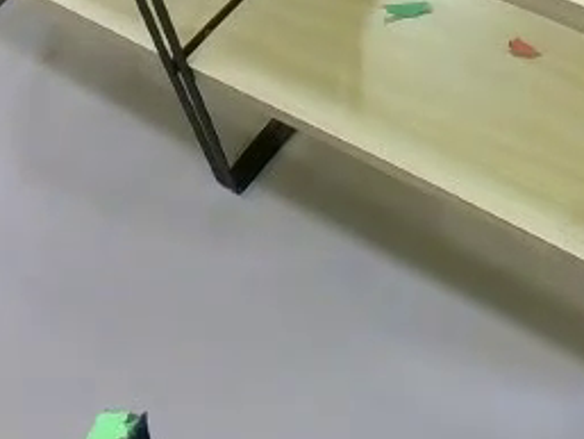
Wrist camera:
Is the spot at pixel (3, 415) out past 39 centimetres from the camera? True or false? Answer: true
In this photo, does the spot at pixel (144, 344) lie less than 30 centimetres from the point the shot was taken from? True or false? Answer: false
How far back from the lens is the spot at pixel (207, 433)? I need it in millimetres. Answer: 547 millimetres
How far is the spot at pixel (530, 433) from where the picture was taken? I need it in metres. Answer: 0.515 metres
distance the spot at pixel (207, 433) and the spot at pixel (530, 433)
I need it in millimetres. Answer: 215 millimetres
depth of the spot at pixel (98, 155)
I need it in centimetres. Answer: 68.1 centimetres
